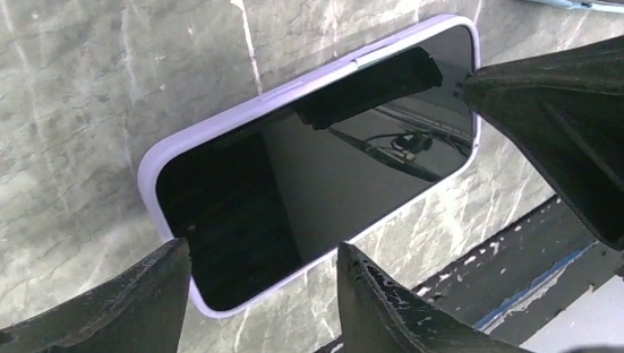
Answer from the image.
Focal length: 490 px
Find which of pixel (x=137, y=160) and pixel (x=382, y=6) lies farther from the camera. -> pixel (x=382, y=6)
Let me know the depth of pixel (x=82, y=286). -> ~16.1 cm
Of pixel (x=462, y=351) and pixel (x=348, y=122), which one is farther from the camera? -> pixel (x=348, y=122)
